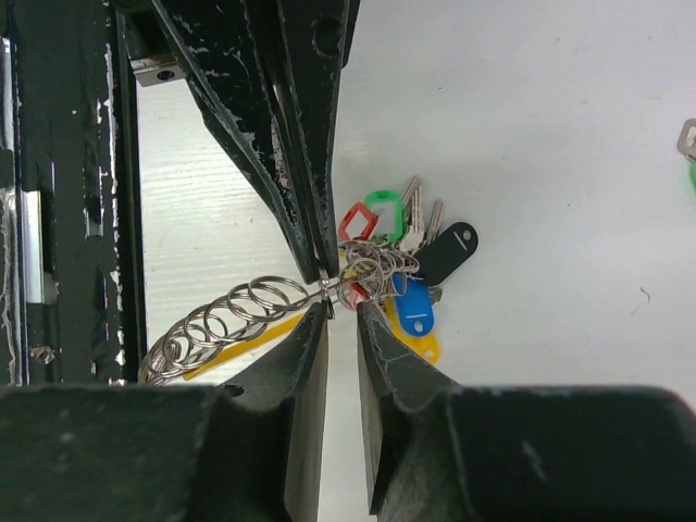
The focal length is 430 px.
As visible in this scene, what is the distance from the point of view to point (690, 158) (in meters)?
0.26

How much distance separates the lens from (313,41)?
10.4 cm

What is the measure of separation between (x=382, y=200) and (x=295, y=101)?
15.3cm

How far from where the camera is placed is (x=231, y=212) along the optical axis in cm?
26.0

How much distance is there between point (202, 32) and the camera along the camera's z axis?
9.5cm

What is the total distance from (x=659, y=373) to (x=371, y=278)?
19.6 centimetres

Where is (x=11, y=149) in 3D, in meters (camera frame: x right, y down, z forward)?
(-0.207, -0.069, 0.258)

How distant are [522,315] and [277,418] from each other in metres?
0.24

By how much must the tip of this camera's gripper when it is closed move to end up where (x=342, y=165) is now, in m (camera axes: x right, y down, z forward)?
(-0.002, -0.076, 0.112)

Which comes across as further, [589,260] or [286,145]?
[589,260]

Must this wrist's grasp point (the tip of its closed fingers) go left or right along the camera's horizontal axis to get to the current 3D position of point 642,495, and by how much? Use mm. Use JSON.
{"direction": "right", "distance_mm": 22}

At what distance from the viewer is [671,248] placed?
25.7 cm

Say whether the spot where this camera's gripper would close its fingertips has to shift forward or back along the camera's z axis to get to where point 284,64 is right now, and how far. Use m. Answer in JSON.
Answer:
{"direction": "back", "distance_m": 0.044}

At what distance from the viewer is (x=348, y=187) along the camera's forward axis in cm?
26.0

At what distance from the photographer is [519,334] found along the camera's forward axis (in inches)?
10.05

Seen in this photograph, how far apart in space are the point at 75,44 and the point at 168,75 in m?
0.17

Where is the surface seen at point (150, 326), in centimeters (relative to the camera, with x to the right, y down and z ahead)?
(-12.0, 3.9, 25.7)

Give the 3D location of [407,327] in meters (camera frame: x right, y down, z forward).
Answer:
(0.034, 0.038, 0.246)

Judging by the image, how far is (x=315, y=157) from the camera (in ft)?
0.40

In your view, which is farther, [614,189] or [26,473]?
[614,189]

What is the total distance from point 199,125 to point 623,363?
0.30 meters

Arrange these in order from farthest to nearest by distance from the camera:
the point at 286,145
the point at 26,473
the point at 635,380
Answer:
the point at 635,380
the point at 286,145
the point at 26,473

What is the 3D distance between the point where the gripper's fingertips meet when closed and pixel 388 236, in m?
0.12

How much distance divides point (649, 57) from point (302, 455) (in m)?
0.32

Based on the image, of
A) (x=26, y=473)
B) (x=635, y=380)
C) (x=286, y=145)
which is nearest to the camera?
(x=26, y=473)

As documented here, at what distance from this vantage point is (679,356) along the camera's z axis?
25.4 centimetres
